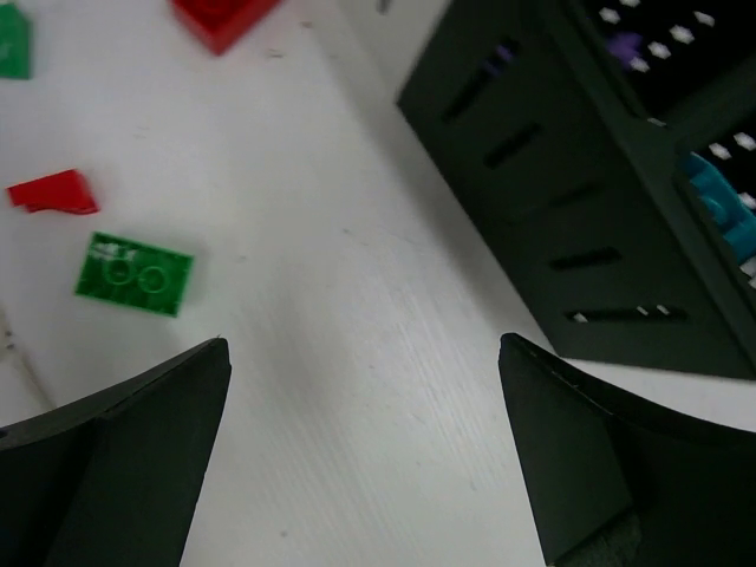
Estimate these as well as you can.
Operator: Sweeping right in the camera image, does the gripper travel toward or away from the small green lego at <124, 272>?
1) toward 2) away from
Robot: 2)
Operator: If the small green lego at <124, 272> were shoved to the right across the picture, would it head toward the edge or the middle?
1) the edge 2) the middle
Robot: 2)
